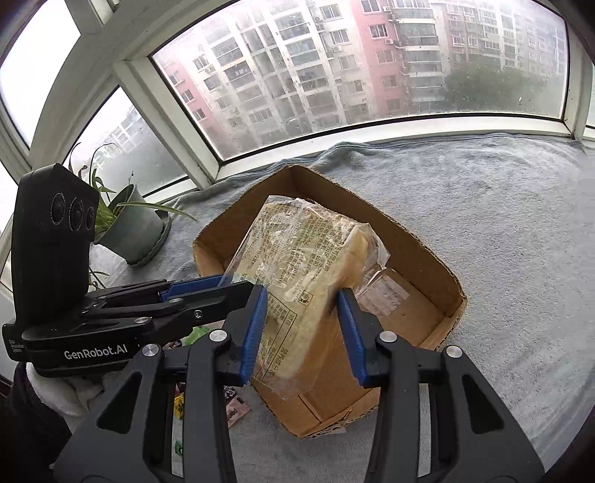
Question: Looking at this photo, what's the depth of the spot at pixel x=193, y=363? Measure in cm. Just the number.
Answer: 6.0

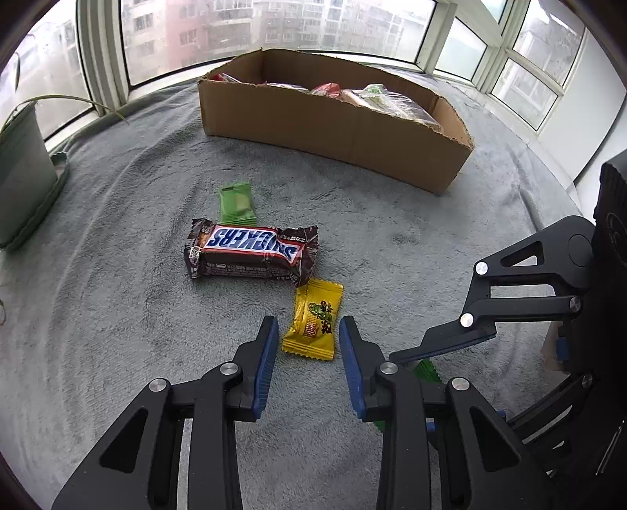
Question: Looking at this photo, what's the depth of the spot at pixel x=362, y=345? Measure in cm. Just the number.
Answer: 9.0

